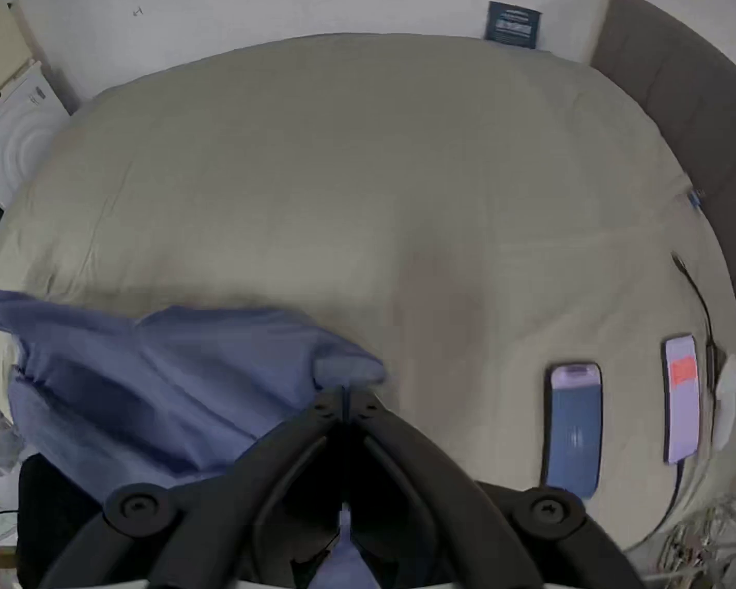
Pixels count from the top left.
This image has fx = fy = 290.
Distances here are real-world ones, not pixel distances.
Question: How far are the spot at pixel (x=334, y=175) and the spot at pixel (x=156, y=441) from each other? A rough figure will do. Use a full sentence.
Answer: A straight line from the spot at pixel (x=334, y=175) to the spot at pixel (x=156, y=441) would be 39 centimeters long.

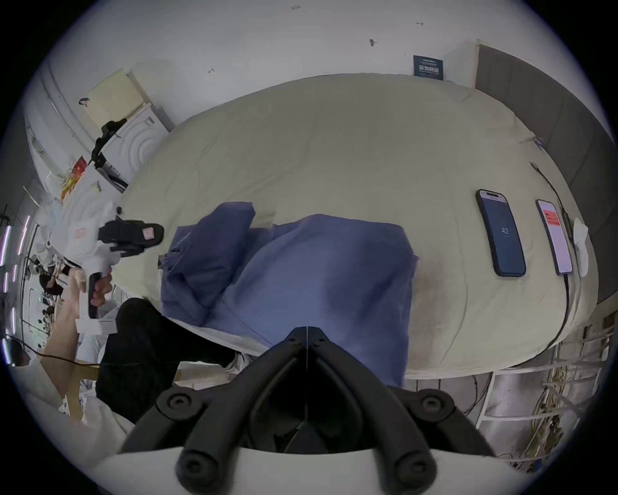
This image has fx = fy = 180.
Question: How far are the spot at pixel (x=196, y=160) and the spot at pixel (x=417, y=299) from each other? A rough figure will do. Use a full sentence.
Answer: A straight line from the spot at pixel (x=196, y=160) to the spot at pixel (x=417, y=299) would be 66 centimeters long.

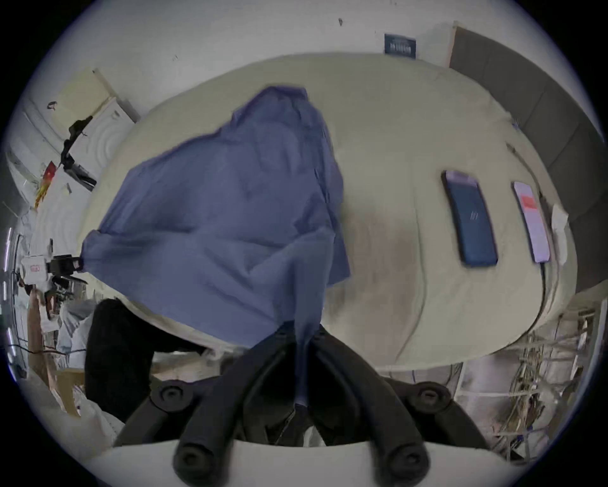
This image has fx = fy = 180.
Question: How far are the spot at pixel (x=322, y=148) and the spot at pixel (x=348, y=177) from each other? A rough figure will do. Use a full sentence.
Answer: A straight line from the spot at pixel (x=322, y=148) to the spot at pixel (x=348, y=177) would be 6 centimeters long.

